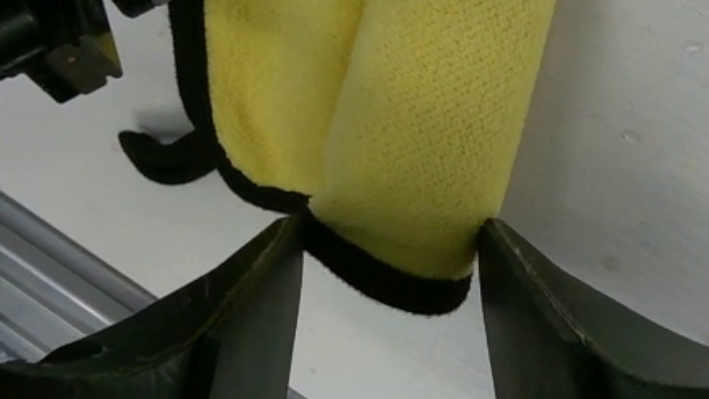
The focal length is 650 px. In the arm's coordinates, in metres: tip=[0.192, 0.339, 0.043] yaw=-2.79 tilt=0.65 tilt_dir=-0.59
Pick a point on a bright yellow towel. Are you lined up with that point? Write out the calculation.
Bright yellow towel: pixel (376, 38)
Going straight down, the gripper lands at: (389, 233)
Gap right in the image ≈ -0.004 m
Gap up in the image ≈ 0.045 m
Image right, in the arm's axes = (cos(yaw), sin(yaw)) = (cos(-2.79), sin(-2.79)) = (-0.939, -0.344)
Image up, in the arm's axes = (-sin(yaw), cos(yaw)) = (0.344, -0.939)
Move = gap right × image right + gap up × image up = -0.004 × (-0.939, -0.344) + 0.045 × (0.344, -0.939) = (0.019, -0.041) m
New position = tip + move = (0.192, 0.339) + (0.019, -0.041) = (0.211, 0.298) m
Length of the move = √(0.019² + (-0.041)²) = 0.045 m
Lined up (within 0.02 m)? 0.045 ≥ 0.02, so no
